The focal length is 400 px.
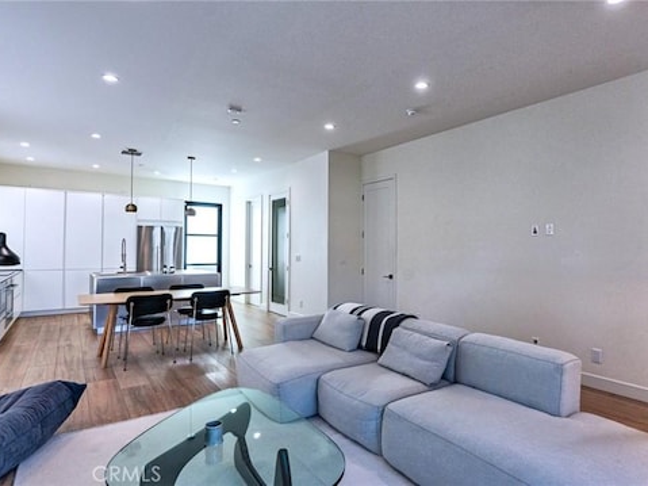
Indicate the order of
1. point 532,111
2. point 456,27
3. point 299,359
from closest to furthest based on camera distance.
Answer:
point 456,27
point 299,359
point 532,111

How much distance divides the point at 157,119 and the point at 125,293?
2.31m

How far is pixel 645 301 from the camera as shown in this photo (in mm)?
3287

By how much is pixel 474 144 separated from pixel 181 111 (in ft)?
11.5

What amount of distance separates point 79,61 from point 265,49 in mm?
1621

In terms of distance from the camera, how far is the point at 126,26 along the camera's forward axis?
2.91 meters

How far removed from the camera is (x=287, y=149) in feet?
21.2

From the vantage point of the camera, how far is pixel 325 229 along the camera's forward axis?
6.51m

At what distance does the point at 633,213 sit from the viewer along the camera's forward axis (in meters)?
3.37

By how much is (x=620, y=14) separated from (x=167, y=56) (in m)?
3.35

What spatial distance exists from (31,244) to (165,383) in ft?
18.1

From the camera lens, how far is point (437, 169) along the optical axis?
5325mm

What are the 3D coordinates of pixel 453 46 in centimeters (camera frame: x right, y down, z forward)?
(101, -152, 300)

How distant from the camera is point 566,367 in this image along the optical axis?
216 cm

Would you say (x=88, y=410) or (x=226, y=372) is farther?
(x=226, y=372)

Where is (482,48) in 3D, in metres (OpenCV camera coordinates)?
(1.24, -1.52, 3.01)

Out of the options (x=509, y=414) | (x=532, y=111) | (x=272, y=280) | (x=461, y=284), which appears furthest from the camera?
(x=272, y=280)

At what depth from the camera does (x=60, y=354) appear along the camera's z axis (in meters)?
5.19

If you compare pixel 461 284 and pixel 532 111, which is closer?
pixel 532 111

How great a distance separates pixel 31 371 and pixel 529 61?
18.9 ft

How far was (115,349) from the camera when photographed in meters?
5.40

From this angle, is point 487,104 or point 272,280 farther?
point 272,280

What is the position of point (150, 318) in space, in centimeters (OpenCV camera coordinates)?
(-213, 94, 514)
